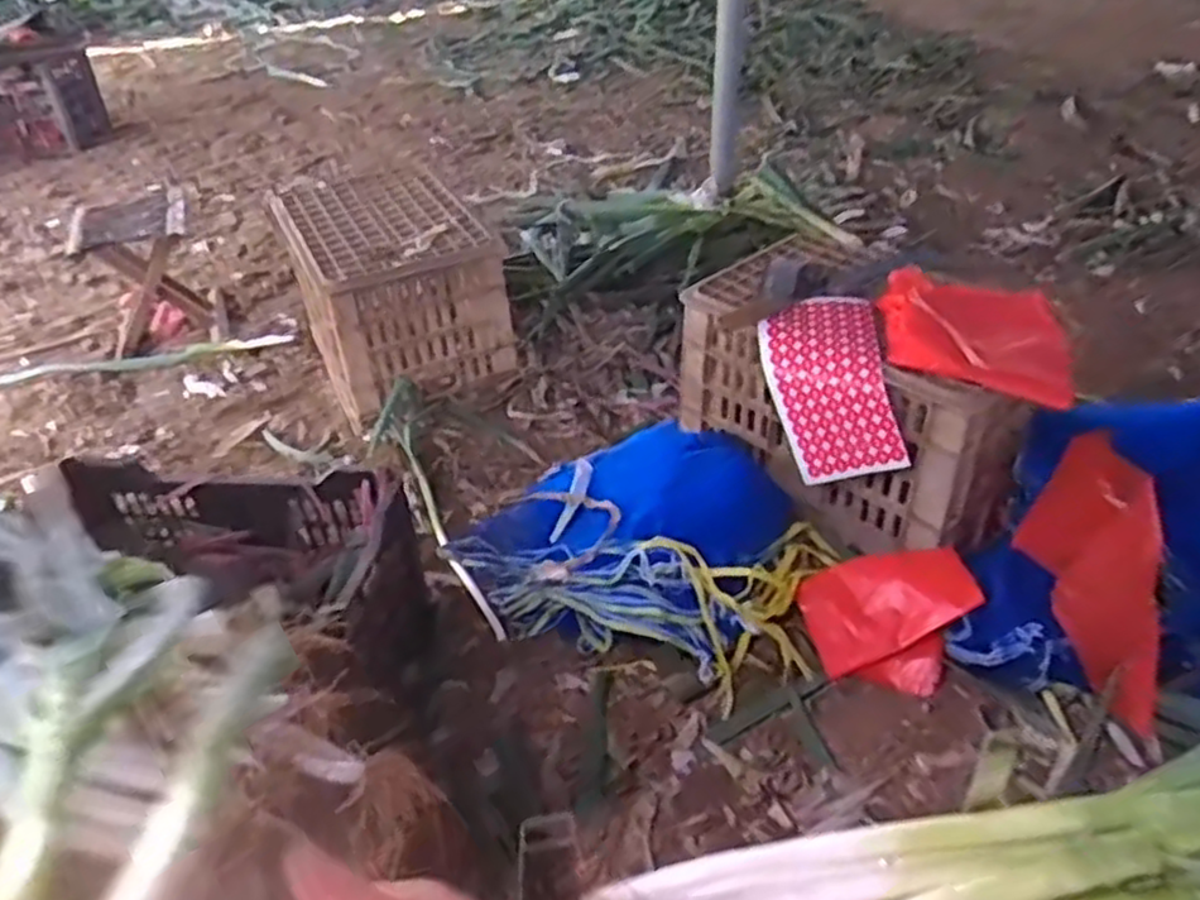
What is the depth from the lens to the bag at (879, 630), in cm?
117.4
